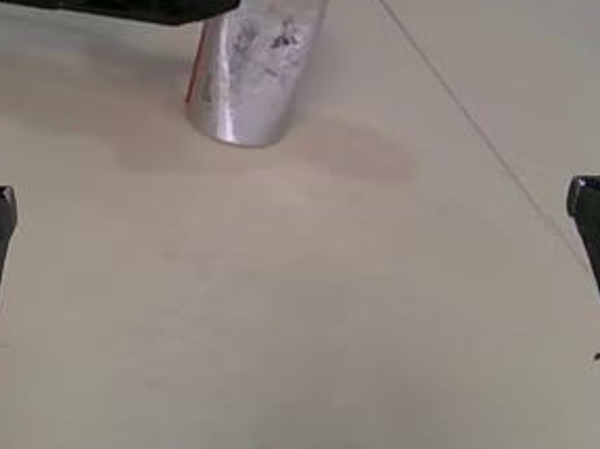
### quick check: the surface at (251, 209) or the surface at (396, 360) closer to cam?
The surface at (396, 360).

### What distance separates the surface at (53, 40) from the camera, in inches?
16.3 inches.

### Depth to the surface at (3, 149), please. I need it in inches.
13.3 inches.

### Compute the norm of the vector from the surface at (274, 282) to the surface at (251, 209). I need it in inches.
1.8 inches.

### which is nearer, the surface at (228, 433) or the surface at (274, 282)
The surface at (228, 433).

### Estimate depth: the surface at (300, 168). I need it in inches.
15.3 inches.

